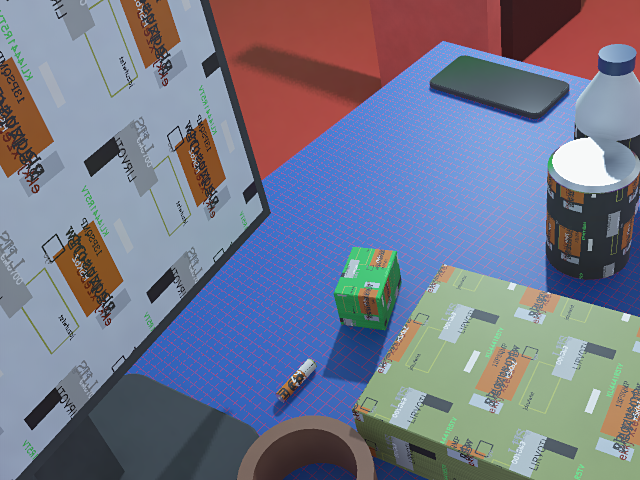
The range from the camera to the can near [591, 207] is 25 inches.
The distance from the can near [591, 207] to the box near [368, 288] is 8 inches.
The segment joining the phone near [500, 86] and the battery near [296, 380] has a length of 19 inches.
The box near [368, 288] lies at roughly 27 inches from the camera.
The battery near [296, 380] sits 26 inches from the camera.
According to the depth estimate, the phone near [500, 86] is 37 inches from the camera.
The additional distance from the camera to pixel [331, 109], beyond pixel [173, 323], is 70 inches.
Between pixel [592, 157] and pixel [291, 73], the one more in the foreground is pixel [592, 157].
